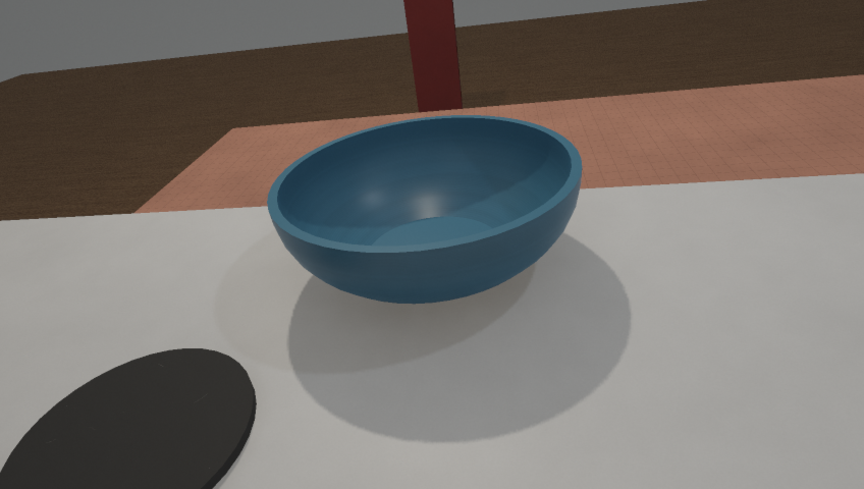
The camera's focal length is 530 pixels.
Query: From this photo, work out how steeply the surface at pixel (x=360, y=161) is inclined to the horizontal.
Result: 73°
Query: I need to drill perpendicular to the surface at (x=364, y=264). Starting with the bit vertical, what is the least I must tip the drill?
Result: 87°
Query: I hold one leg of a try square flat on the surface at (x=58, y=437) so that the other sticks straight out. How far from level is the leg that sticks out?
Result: 90°
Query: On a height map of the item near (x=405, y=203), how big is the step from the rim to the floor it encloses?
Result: 4.6 centimetres
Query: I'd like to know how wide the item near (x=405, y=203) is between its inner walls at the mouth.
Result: 13.2 centimetres
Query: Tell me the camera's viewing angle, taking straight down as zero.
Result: 58°
